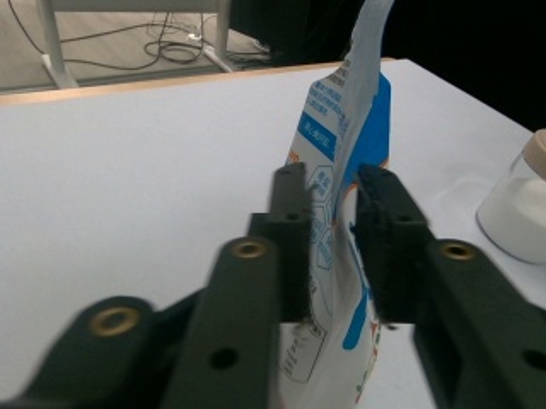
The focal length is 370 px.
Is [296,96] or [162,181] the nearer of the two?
[162,181]

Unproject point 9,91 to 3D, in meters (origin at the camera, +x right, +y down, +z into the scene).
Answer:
(-0.965, -0.419, 1.449)

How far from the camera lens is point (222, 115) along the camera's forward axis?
389 millimetres

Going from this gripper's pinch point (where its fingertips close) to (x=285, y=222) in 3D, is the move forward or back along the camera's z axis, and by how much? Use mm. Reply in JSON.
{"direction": "back", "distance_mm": 24}

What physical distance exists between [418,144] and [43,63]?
1728 mm

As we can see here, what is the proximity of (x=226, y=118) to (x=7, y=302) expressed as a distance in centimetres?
24.4

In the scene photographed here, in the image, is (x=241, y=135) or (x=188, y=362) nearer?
(x=188, y=362)

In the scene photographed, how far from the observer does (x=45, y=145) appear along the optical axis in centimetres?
30.4

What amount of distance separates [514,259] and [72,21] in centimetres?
233.4

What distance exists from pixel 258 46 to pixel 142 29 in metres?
0.64

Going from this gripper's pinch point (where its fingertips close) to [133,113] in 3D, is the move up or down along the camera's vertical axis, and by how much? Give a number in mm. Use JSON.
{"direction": "up", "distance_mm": 81}

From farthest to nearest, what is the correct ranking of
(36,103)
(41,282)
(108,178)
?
(36,103) → (108,178) → (41,282)

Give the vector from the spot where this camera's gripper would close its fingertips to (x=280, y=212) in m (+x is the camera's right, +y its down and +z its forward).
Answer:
(-0.013, 0.006, -0.019)

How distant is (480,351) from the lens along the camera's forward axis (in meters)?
0.05

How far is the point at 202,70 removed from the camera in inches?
74.53

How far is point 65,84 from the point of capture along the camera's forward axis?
1.51 meters

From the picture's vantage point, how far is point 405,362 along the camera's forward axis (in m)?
0.22

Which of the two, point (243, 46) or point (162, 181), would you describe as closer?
point (162, 181)

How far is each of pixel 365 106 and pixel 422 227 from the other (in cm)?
3.7

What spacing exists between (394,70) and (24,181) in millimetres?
533

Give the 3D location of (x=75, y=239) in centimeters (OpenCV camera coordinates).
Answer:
(-12.4, 2.2, 24.5)

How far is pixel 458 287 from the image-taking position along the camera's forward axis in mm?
62

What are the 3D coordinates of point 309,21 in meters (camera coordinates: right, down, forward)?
(0.183, -0.903, 1.805)

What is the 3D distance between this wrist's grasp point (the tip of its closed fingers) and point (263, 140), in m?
0.27

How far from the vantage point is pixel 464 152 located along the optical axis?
0.43 meters

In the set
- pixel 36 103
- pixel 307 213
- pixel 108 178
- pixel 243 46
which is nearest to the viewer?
pixel 307 213

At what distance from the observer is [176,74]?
181.5 cm
